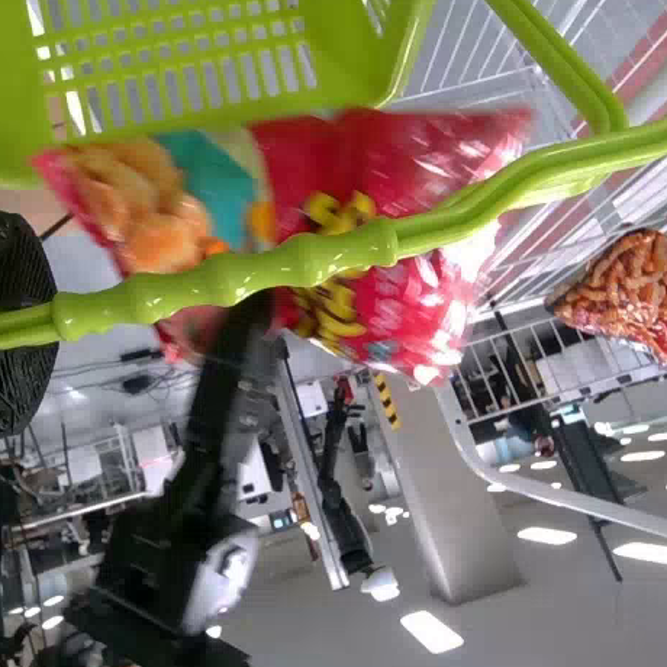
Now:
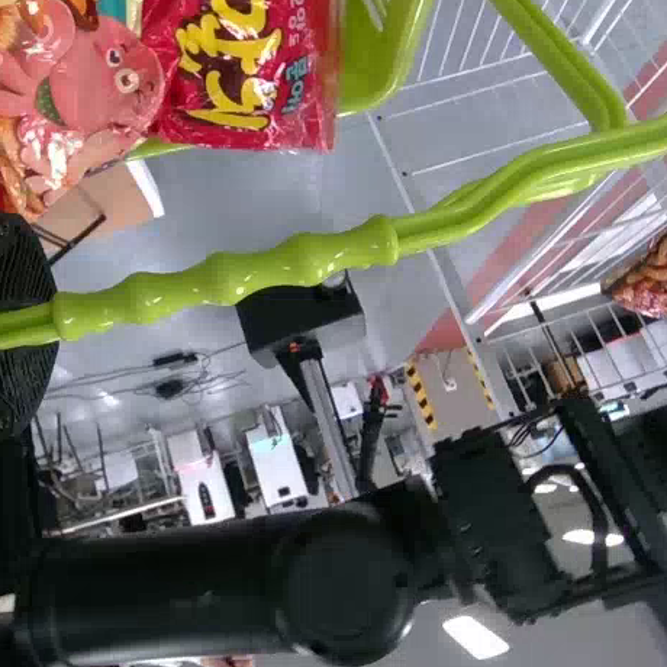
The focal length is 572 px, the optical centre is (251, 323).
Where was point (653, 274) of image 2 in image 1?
[588, 295]
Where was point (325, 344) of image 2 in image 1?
[291, 344]
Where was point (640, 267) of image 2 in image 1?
[577, 287]
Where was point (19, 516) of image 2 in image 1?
out of view
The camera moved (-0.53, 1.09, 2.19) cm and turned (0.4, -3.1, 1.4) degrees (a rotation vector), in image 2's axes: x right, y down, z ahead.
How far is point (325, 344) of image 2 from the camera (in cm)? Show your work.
Match in image 1: (291, 344)
Lens distortion: small
Corrected for the turn = (291, 344) rotated by (-0.4, 3.1, -1.4) degrees = (323, 347)
Shift in y = 347 - 344 = 3 px, too small to triangulate
Depth ~ 292.0 cm
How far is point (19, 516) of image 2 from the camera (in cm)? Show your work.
Match in image 1: out of view, so can't triangulate
Depth ~ 117.6 cm
